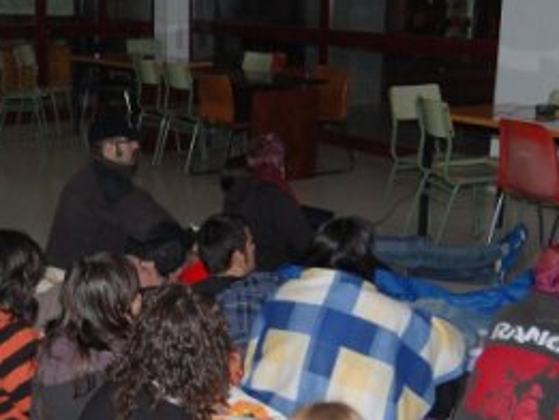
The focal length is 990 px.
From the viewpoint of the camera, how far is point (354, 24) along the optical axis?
9955 mm

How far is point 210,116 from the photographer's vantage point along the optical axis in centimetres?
828

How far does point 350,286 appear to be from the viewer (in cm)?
292

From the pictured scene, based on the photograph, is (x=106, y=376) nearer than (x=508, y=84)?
Yes

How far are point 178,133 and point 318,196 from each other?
244 cm

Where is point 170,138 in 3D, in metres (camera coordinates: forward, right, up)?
(9.75, -1.08, 0.71)

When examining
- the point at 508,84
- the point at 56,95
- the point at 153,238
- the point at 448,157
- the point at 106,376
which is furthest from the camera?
the point at 56,95

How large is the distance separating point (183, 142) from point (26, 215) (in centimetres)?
313

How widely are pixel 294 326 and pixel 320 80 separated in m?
5.93

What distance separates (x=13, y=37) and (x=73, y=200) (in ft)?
25.0

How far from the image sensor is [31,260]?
9.12 feet

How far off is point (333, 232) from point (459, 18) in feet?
18.4

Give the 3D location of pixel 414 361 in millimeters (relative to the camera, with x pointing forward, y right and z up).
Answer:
(3047, 408, -461)

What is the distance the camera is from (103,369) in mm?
2349

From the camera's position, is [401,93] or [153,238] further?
[401,93]

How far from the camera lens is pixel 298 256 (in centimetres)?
430

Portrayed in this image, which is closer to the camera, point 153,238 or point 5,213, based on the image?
point 153,238

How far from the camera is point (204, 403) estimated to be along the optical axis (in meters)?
2.15

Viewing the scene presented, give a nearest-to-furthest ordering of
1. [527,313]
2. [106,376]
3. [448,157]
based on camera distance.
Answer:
[106,376] → [527,313] → [448,157]

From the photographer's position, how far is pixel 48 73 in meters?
11.4

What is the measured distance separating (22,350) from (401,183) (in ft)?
19.5

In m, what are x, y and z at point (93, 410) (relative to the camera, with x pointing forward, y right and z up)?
(2.02, -0.39, -0.42)

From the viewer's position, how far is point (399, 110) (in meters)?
6.90
